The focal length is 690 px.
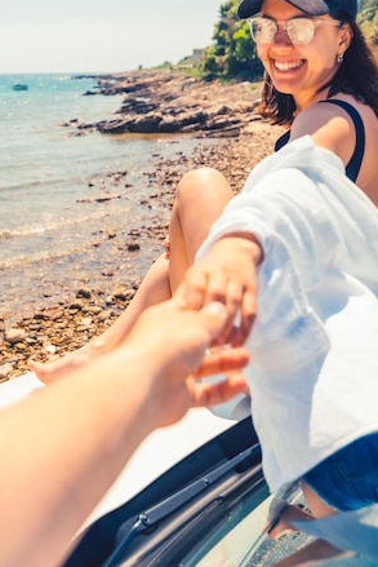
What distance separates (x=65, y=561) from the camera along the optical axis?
4.80 feet

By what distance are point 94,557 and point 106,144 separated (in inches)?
792

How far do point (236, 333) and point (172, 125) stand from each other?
23045 mm

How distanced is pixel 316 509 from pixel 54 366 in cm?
120

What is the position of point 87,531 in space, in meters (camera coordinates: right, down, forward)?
(-0.23, 0.54, 1.56)

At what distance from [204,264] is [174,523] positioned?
0.86 m

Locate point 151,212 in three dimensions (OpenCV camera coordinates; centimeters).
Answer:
(-54, -102, 993)

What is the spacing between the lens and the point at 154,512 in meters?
1.73

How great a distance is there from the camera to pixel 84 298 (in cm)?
608

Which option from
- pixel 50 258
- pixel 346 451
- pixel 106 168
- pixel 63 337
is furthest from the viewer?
pixel 106 168

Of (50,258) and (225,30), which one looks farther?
(225,30)

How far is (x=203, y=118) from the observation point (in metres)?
24.2

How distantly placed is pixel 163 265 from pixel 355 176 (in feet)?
2.87

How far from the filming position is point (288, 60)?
92.1 inches

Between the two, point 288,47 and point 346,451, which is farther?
point 288,47

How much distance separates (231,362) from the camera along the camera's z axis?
1.03m

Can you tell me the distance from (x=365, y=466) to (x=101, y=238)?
7294 mm

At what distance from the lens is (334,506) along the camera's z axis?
142 cm

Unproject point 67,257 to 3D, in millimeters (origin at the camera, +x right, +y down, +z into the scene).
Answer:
(-1347, -287, 7667)

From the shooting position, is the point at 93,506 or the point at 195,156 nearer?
the point at 93,506

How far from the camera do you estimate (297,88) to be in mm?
2411

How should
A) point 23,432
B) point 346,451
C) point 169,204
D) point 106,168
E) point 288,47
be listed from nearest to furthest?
point 23,432, point 346,451, point 288,47, point 169,204, point 106,168

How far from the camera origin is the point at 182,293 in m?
1.07
